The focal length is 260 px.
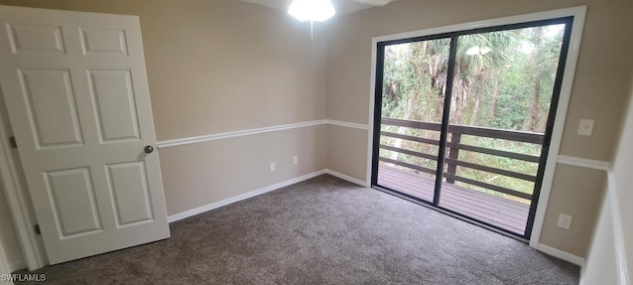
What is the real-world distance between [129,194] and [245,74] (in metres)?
1.67

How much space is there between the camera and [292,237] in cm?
250

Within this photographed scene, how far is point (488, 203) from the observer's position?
10.7ft

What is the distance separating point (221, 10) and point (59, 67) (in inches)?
58.4

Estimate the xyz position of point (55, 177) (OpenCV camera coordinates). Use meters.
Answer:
(-2.01, 0.27, 2.00)

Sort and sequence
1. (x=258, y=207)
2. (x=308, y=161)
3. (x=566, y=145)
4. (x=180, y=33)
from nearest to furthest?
1. (x=566, y=145)
2. (x=180, y=33)
3. (x=258, y=207)
4. (x=308, y=161)

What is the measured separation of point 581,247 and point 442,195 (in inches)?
56.6

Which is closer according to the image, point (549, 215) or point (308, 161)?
point (549, 215)

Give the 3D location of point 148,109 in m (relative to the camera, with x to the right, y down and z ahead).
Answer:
(-1.43, -0.28, 2.21)

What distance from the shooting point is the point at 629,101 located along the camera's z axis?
1659mm

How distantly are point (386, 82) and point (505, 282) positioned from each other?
242 centimetres

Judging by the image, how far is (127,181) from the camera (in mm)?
2238

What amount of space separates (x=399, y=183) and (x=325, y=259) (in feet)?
7.03

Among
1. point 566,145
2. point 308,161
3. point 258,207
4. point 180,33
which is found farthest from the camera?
point 308,161

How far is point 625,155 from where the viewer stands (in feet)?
4.79

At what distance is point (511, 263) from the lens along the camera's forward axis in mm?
2151

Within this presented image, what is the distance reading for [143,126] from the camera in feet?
7.26

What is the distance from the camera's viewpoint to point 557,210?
220cm

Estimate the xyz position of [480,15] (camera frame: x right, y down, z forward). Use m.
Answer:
(1.51, -1.17, 2.39)

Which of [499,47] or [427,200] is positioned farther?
[427,200]

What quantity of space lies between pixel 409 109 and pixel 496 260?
2.08 meters

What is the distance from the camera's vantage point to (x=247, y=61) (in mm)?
3027
